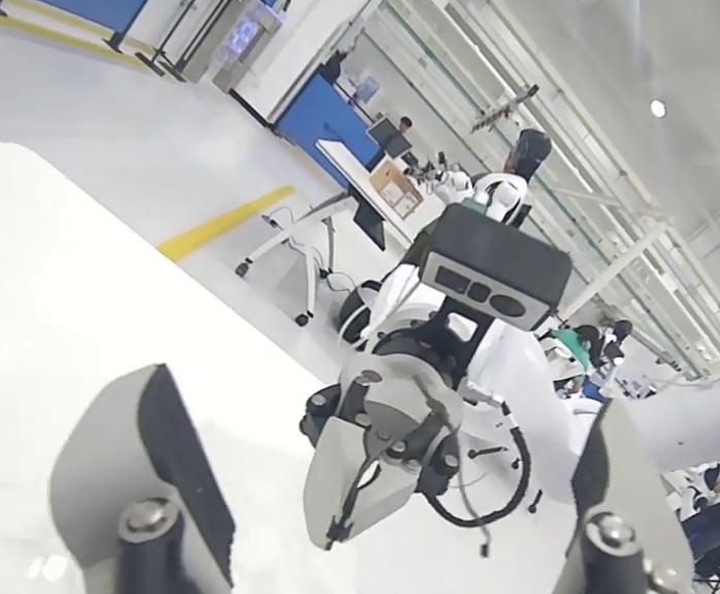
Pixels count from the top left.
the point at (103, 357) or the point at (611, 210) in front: point at (103, 357)
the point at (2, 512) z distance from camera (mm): 292
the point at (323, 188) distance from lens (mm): 5344
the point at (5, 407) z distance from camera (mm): 356
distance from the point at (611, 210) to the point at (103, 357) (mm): 6209
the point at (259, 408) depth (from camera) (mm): 591
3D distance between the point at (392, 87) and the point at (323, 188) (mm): 1539
